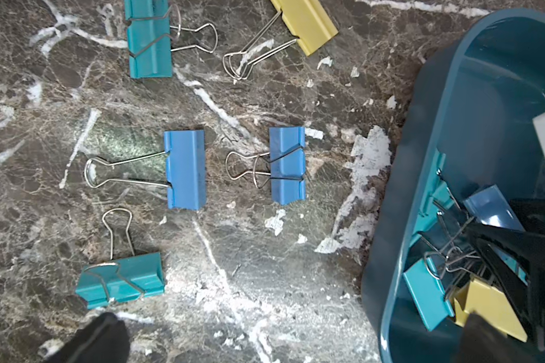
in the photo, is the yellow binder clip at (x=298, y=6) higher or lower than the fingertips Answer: higher
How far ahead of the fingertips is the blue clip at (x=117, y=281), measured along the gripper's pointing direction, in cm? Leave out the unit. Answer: 9.9
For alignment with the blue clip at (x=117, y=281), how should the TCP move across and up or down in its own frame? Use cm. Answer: left 11.2 / down 9.3
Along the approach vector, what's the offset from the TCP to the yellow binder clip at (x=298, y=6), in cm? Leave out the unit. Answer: 19.1
